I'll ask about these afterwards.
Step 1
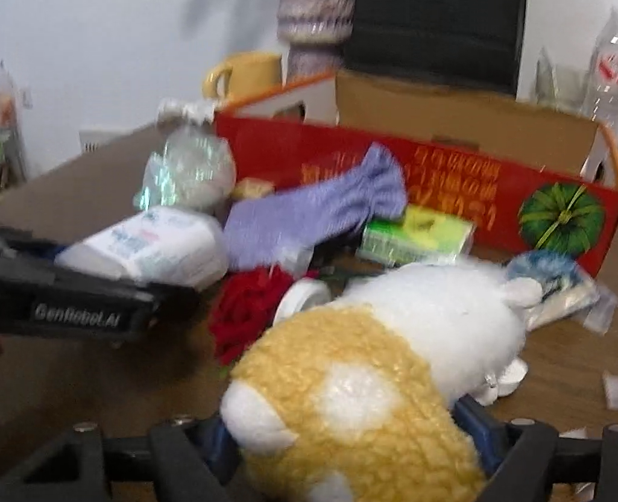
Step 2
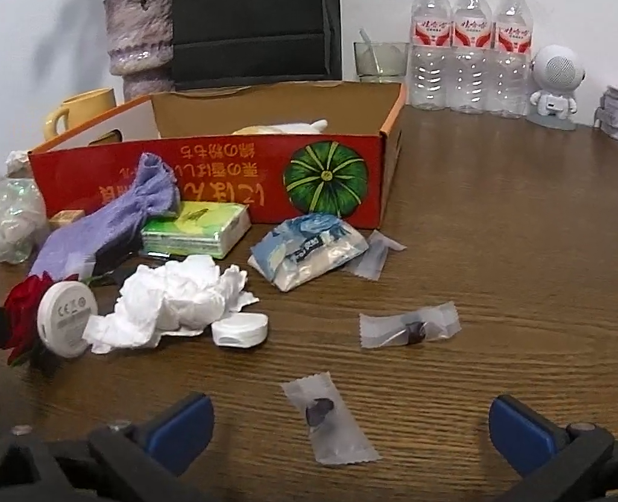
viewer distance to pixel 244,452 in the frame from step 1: 10 cm
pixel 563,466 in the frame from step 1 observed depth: 7 cm
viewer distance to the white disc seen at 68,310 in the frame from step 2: 21 cm
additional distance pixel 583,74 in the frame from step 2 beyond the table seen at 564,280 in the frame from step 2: 31 cm
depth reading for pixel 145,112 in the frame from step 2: 54 cm
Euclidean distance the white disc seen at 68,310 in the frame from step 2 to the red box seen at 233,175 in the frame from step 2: 16 cm
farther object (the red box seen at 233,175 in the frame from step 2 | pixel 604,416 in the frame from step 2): The red box seen at 233,175 in the frame from step 2
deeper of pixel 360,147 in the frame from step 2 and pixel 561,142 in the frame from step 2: Pixel 561,142 in the frame from step 2
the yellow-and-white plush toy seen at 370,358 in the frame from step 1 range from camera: 11 cm
